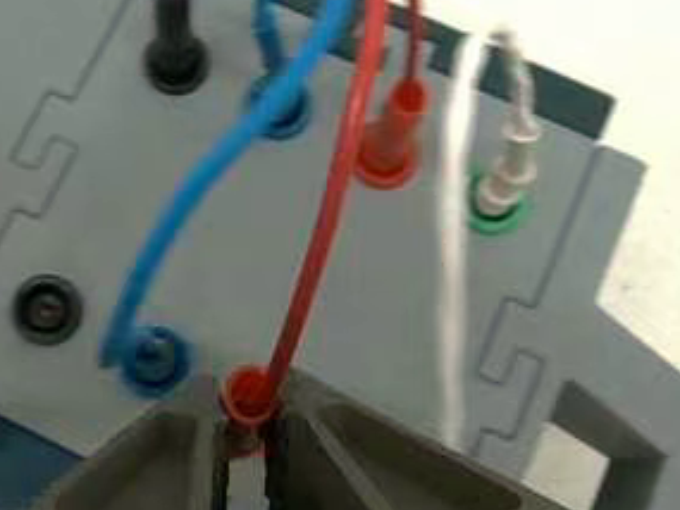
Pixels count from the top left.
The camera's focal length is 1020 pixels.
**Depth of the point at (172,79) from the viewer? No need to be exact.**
about 0.20 m

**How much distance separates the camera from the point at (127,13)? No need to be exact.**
about 0.20 m

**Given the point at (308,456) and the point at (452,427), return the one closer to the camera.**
the point at (308,456)

